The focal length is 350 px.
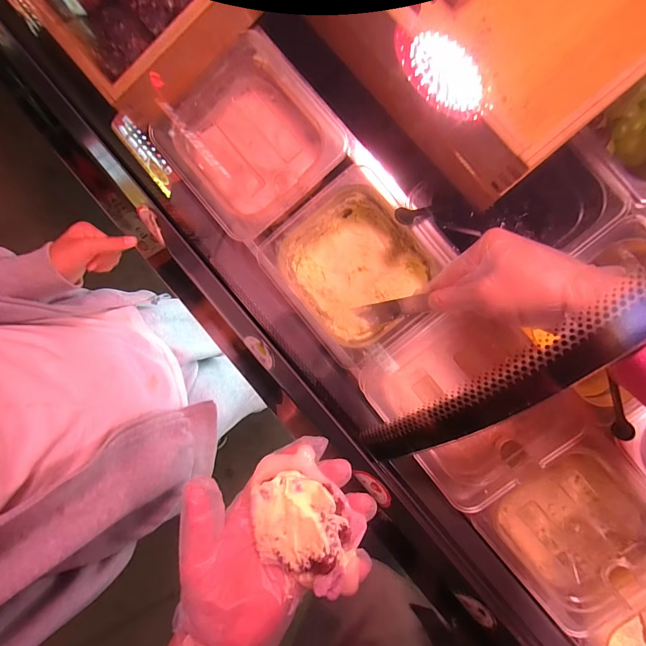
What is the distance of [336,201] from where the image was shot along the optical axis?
388 millimetres

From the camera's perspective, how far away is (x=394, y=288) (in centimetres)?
41.3

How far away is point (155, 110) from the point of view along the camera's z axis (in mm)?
372

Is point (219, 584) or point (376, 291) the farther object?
point (376, 291)

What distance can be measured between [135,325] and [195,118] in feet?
0.92

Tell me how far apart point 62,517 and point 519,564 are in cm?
45.6

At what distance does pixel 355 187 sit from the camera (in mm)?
379

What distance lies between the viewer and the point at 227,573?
0.27m

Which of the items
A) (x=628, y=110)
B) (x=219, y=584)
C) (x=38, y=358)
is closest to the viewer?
(x=219, y=584)

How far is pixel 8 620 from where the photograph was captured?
0.33m

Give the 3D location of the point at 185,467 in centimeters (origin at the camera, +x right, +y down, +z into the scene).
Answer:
(-17.2, 18.2, 44.2)

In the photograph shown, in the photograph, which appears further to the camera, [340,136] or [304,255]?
[304,255]

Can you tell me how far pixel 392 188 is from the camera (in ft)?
1.21

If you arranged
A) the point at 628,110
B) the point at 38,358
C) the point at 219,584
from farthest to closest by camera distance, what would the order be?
the point at 628,110, the point at 38,358, the point at 219,584

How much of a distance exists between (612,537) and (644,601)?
2.28 inches

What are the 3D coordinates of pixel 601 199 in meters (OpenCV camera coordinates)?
(0.274, -0.122, 0.346)

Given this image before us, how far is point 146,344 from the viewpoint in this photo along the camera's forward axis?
1.581ft

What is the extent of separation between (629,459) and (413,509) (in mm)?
225

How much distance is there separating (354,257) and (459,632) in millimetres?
485

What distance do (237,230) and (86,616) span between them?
94.38 inches

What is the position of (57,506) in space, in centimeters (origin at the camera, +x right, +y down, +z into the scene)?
(-24.0, 16.5, 31.7)

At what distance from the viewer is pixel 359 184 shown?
376 mm

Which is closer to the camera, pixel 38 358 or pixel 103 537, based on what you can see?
pixel 38 358
